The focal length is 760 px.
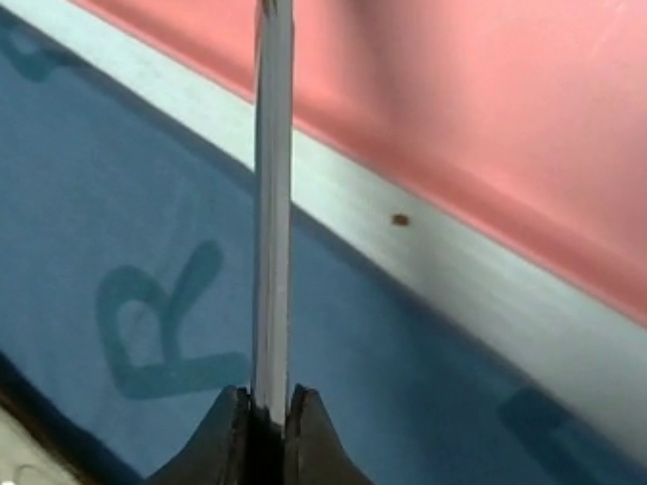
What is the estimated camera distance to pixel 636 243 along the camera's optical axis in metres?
0.173

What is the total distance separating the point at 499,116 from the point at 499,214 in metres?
0.023

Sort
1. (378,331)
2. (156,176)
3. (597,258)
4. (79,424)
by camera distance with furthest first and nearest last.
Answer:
(79,424)
(156,176)
(378,331)
(597,258)

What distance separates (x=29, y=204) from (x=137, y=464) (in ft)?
0.320

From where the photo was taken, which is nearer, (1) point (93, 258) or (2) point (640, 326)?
(2) point (640, 326)

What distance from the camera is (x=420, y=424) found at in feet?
0.664

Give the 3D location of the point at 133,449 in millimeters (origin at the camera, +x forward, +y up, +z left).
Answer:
(253, -71, 66)

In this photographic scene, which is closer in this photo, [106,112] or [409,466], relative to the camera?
[409,466]

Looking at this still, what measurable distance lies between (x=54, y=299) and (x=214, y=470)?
184 mm

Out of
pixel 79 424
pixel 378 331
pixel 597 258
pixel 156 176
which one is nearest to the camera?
pixel 597 258

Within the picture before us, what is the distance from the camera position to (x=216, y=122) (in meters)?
0.224

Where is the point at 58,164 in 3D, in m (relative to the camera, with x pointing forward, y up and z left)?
(0.253, 0.026, 0.088)

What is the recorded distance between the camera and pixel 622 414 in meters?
0.181

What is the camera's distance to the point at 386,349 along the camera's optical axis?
20.5cm

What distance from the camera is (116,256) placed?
0.809 feet

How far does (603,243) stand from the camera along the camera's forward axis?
0.176 m

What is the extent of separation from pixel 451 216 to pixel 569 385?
0.051 metres

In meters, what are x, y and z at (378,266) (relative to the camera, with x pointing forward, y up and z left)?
(0.205, -0.007, -0.015)

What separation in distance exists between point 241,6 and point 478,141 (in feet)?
0.249

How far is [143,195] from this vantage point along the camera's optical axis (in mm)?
238

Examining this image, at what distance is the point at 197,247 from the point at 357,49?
2.98 inches

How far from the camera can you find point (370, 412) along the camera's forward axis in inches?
8.25

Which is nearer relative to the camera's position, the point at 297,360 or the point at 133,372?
the point at 297,360
